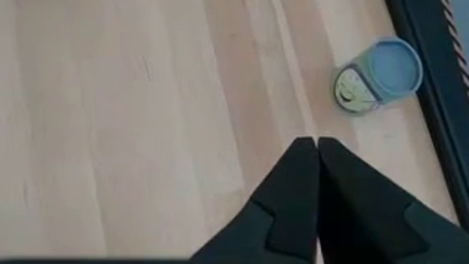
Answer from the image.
Do you know how wide the can at pixel [382, 76] is? Answer: Roughly 5.7 cm.
Say the depth of the can at pixel [382, 76]. Answer: Estimated at 48.3 cm.
Report the longest visible dimension of the can at pixel [382, 76]. Answer: Probably 10.0 cm.
